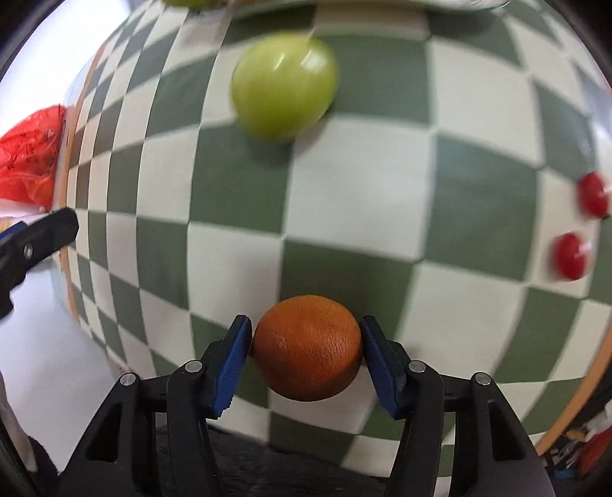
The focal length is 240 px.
Is the dark orange @ (308,348) at a shallower depth than the spot at (223,157)?
yes
How far would I have to move to get from the spot at (214,78) to the dark orange @ (308,348) in a straight line?
201 millimeters
The spot at (207,207) vs the loose green apple @ (285,86): is the first one farther from the camera?
yes
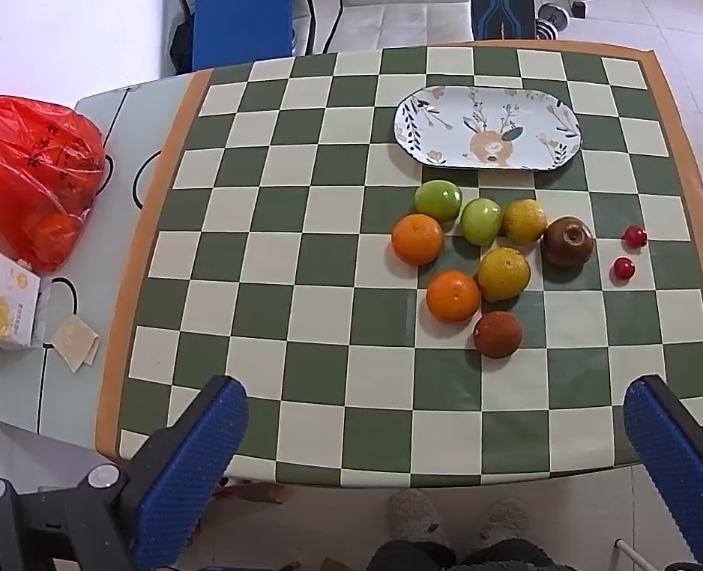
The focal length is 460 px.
Is the brownish round fruit @ (498,335) at a shallower depth than the empty oval plate @ (489,127)?
yes
How far would I have to move to get from the spot at (105,88) to the dark red apple @ (567,241) in a straight line?
1104 millimeters
The spot at (620,500) vs the checkered table @ (311,432): is the first one farther from the camera?
yes
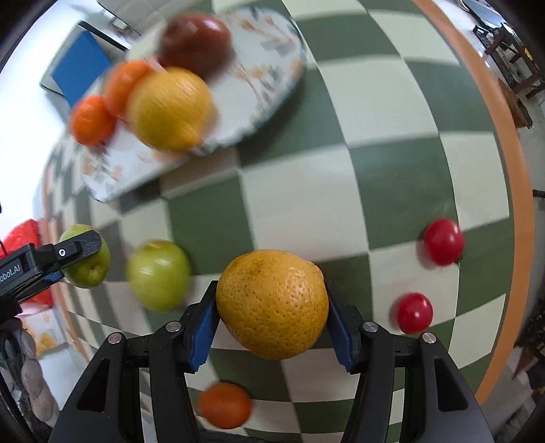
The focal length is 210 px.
Is the big yellow-orange citrus @ (273,302) at a shallower depth than the small orange @ (225,405)?
yes
How far would I have to move to get from the small orange @ (225,405) to the big yellow-orange citrus @ (273,302) in a straight line?
156 millimeters
The spot at (420,278) vs the spot at (299,308): is the first one farther from the camera?
yes
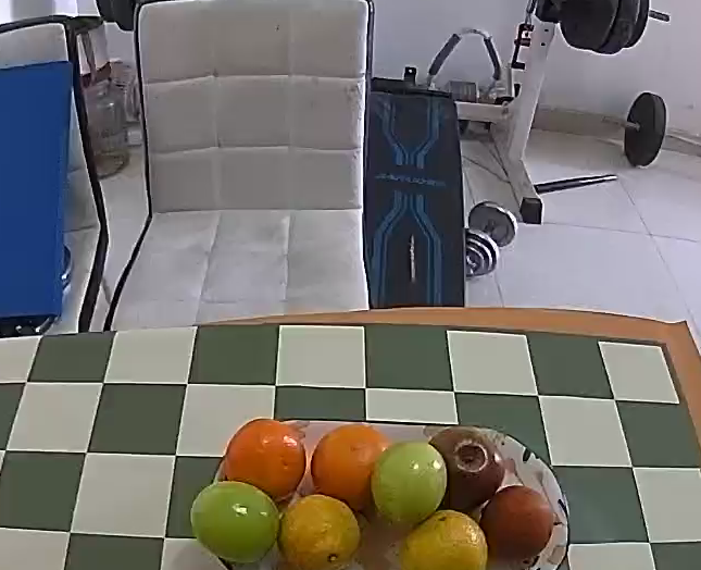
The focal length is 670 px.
Is the spot at (683,106) at a shallower depth than the spot at (605,244)?
no
How far would I have to move to get from the spot at (605,244) to the spot at (492,250) in a straight line?
501 millimeters
The spot at (137,361) vs the spot at (583,280): is the first one farther from the camera?
no
